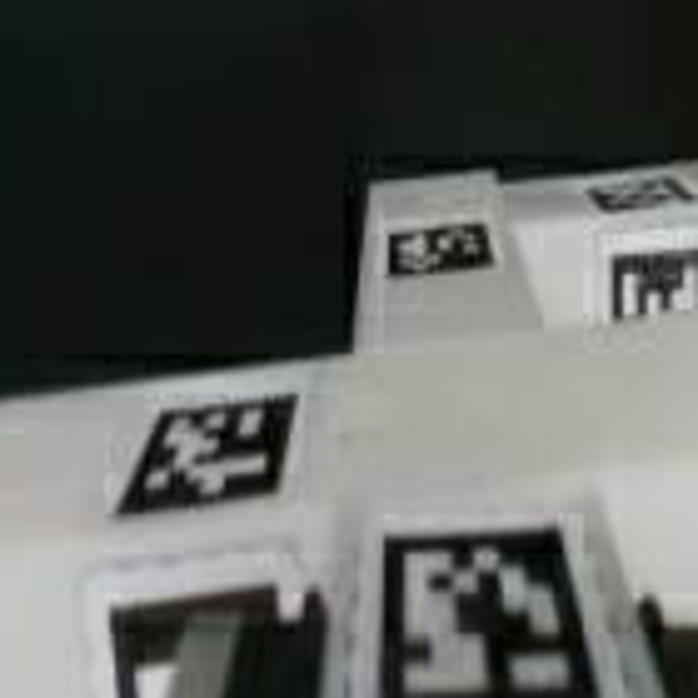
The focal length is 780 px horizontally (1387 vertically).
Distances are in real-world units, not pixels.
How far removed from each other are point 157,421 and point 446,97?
9.4 cm

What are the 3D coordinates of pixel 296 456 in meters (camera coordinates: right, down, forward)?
(-0.007, 0.008, 0.103)

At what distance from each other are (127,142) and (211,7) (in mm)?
27

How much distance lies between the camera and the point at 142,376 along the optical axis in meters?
0.199

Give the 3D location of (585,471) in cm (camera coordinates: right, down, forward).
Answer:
(2.9, 0.8, 9.3)

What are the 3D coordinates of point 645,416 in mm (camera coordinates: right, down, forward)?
(38, 5, 99)

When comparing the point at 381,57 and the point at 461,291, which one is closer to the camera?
the point at 461,291

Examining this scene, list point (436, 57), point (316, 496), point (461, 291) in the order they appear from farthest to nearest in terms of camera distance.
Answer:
point (436, 57)
point (461, 291)
point (316, 496)

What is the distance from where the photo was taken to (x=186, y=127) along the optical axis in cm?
18.8

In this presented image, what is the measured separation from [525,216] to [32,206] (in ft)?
0.380

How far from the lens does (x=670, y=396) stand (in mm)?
101

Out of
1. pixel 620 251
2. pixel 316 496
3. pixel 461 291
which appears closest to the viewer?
pixel 316 496

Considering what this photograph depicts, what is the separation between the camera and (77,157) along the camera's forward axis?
0.191 meters

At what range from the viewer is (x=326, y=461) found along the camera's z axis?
0.101m

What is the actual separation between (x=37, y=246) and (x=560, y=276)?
12.3cm

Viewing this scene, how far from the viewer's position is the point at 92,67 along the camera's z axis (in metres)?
0.187

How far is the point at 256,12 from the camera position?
0.597 feet

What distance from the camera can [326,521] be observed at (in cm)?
9.5

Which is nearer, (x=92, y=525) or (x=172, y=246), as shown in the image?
(x=92, y=525)

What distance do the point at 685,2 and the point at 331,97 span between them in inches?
3.28

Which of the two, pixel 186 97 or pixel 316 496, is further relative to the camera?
pixel 186 97

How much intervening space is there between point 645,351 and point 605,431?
0.050ft

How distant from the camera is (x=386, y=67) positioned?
0.596ft
